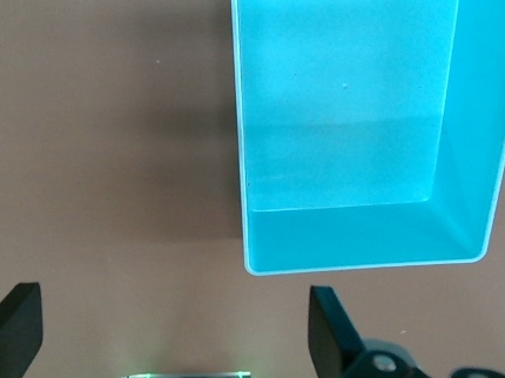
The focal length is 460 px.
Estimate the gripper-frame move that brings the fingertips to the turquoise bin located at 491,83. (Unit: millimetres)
268 to the right, 75 up, 251 forward
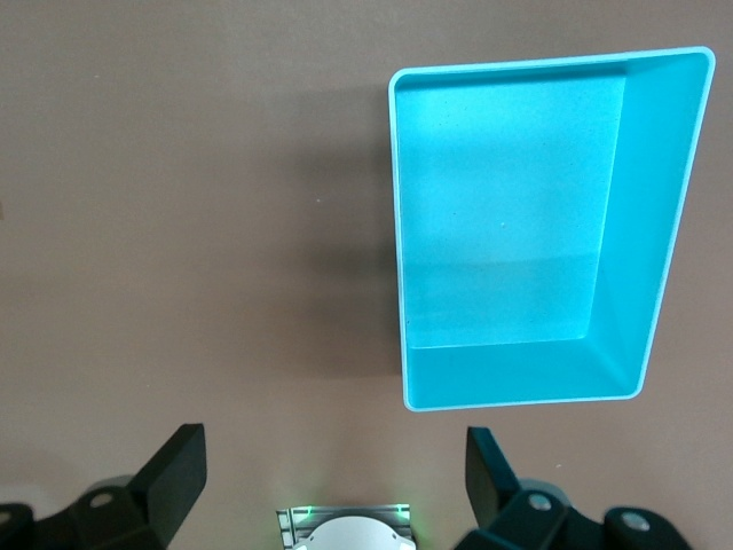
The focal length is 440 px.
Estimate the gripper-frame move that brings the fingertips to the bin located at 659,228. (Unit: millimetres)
269 to the right, 76 up, 232 forward
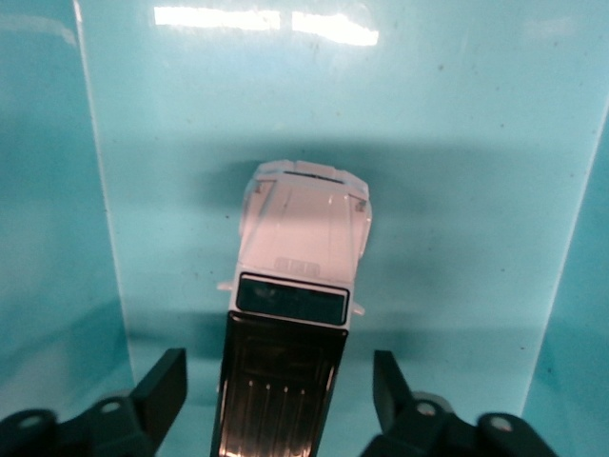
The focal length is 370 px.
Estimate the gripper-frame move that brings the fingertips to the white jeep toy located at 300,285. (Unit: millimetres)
8 to the right, 44 up, 30 back
